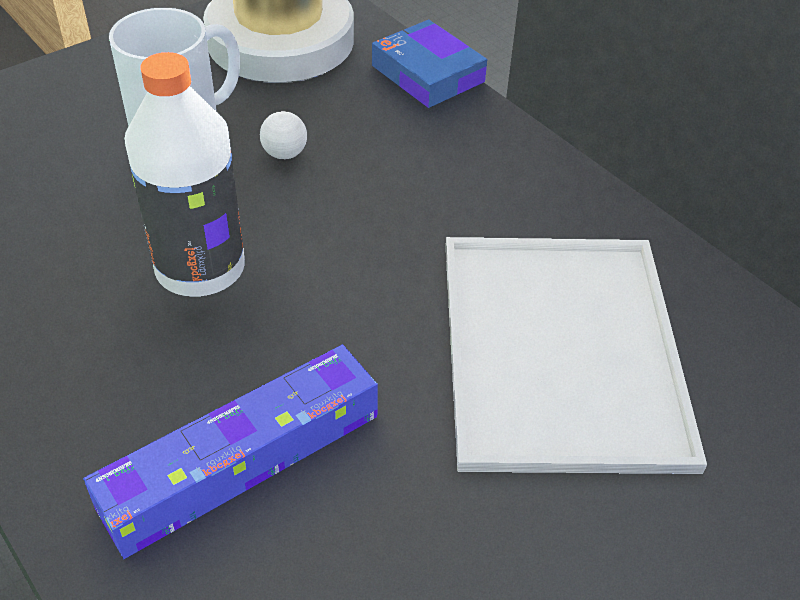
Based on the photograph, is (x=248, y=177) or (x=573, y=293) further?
(x=248, y=177)

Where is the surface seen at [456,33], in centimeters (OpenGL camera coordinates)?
(15.6, 73.4, -267.2)

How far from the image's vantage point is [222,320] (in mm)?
705

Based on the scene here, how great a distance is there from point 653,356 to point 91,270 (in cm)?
42.1

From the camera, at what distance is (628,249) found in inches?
29.84

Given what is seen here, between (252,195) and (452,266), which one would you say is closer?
(452,266)

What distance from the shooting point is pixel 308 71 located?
902 mm

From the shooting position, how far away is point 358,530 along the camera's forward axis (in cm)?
59.2

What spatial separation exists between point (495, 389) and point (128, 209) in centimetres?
33.7

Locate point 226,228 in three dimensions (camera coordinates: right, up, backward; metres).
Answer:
(-0.123, 0.051, -0.691)

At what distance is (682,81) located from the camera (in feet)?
3.838

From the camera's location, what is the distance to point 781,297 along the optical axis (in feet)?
2.411

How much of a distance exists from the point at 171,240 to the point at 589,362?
0.306 m

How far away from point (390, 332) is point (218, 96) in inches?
11.30

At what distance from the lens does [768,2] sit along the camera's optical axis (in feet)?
3.371

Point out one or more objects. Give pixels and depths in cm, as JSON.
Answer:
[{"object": "ball", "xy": [283, 135], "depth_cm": 80.2}, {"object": "tray", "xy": [565, 359], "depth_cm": 68.4}]

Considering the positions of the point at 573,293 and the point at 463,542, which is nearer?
the point at 463,542

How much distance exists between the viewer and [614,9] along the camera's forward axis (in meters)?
1.206
